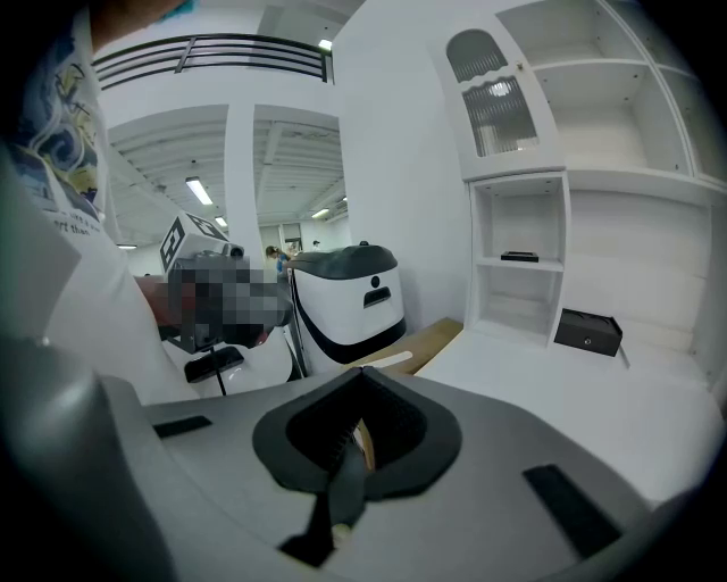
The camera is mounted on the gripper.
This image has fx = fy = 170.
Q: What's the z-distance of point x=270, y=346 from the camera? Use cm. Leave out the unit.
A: 50.8
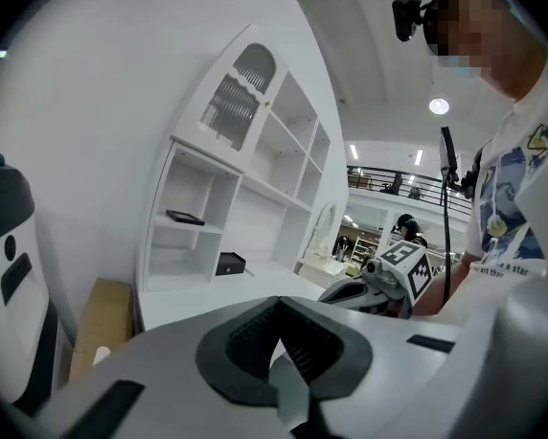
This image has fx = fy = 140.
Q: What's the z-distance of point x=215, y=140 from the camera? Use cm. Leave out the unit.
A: 42.3
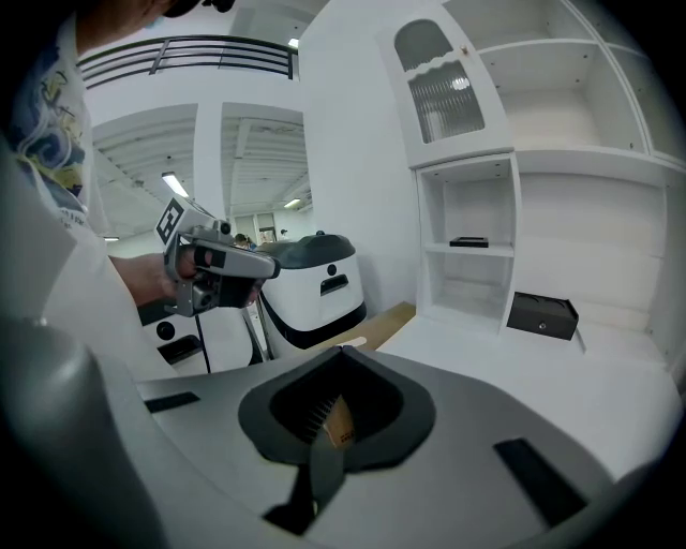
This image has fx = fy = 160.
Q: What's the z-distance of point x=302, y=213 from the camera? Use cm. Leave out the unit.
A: 400.4
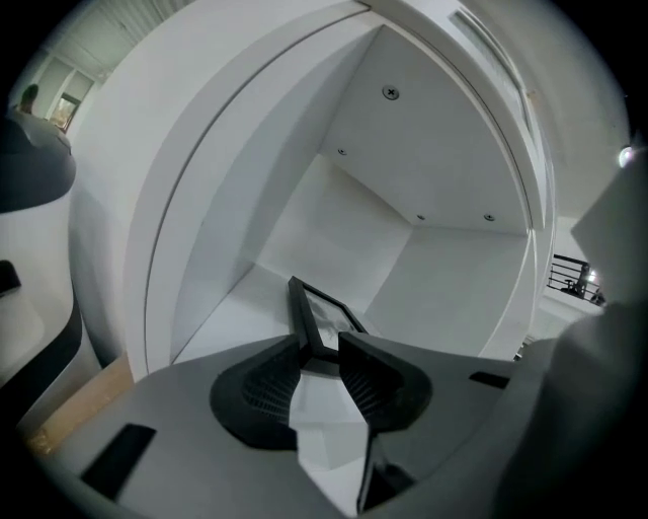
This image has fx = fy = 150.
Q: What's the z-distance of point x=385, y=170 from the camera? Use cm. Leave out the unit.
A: 19.5
